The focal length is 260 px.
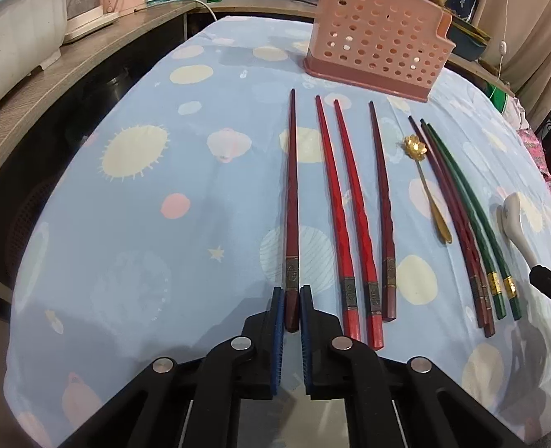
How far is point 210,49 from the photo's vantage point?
30.2cm

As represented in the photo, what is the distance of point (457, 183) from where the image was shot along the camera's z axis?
201 millimetres

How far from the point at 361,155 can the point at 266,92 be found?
122 millimetres

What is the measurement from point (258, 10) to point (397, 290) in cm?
72.0

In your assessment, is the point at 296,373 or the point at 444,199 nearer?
the point at 296,373

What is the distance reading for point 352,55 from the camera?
24.6cm

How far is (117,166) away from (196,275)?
0.386 ft

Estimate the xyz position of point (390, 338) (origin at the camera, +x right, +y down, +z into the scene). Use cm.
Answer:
(6.5, 6.6, 12.6)

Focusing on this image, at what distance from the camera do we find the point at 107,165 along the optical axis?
0.574 ft

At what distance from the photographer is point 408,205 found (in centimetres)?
18.1

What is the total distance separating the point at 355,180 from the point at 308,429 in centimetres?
16.7

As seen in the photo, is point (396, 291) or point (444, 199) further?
point (444, 199)

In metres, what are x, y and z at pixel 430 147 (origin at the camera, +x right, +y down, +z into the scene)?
(0.165, -0.083, 0.230)

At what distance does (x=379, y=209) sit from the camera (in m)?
0.175

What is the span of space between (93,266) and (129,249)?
1.13 inches

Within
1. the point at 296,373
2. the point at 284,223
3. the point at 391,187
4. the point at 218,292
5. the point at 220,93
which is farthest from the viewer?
the point at 220,93

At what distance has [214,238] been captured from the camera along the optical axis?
0.493 feet

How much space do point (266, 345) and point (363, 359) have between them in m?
0.030

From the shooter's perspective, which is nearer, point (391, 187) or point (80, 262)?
point (80, 262)

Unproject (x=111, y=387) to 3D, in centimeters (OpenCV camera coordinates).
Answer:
(-8.9, 8.6, 9.5)

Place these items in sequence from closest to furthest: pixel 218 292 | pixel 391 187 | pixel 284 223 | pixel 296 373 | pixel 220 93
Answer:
pixel 296 373
pixel 218 292
pixel 284 223
pixel 391 187
pixel 220 93

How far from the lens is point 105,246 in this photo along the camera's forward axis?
13.9cm

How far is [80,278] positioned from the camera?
125mm
